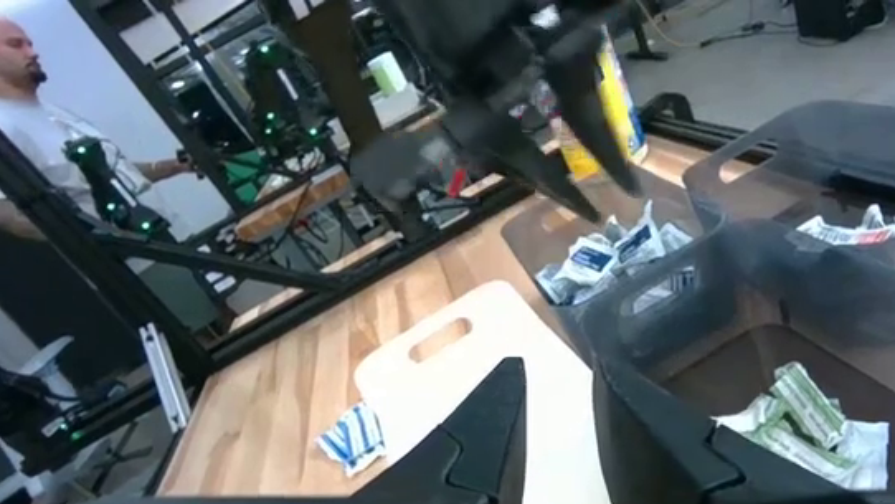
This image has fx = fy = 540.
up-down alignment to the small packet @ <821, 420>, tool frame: down 109 mm
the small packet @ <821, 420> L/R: right
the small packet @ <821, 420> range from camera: 288 mm
